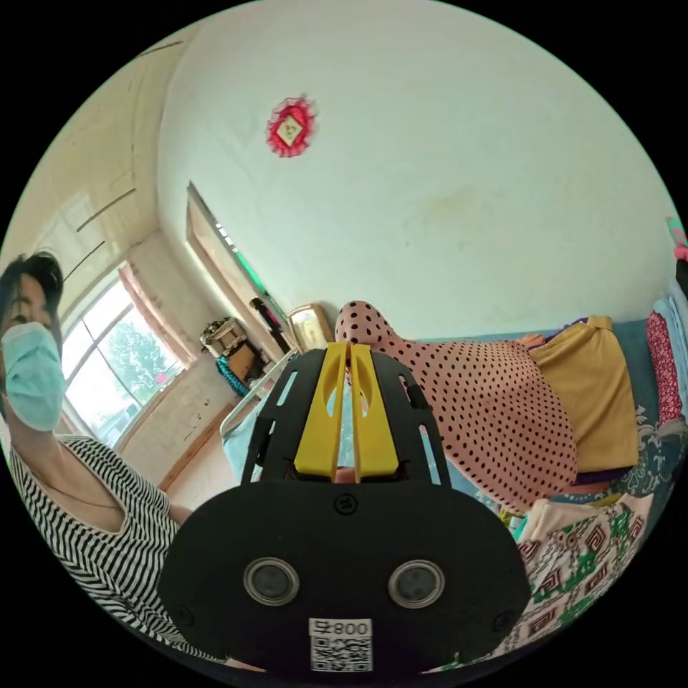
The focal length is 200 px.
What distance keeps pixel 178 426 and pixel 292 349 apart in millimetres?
2844

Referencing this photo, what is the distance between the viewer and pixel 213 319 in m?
2.89

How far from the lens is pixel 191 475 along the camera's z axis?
2231 millimetres

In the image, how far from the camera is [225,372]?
105.43 inches

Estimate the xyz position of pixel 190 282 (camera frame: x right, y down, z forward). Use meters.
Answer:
(-2.593, -1.134, 2.623)

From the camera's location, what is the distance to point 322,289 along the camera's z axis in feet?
3.57

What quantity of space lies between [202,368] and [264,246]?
2.71 m

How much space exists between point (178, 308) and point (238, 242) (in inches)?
91.31

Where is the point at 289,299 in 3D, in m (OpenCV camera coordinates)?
(-0.401, -0.364, 1.364)

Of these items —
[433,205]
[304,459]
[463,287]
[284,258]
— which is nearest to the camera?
[304,459]

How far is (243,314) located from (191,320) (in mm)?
1311

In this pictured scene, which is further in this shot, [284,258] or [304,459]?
[284,258]

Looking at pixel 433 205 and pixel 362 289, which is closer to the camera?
pixel 433 205

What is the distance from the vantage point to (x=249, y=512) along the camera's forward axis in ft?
0.13

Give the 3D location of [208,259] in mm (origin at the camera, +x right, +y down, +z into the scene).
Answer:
(-1650, -1089, 1917)

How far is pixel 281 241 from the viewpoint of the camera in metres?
0.99

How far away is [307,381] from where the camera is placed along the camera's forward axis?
0.09m

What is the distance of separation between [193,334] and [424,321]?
340.3 cm

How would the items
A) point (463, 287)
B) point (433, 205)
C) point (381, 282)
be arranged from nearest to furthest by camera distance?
point (433, 205)
point (463, 287)
point (381, 282)

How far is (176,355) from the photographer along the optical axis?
98.13 inches

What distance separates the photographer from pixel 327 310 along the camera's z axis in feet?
3.90

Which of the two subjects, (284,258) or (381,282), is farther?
(284,258)

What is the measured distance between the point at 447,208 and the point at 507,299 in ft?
1.19
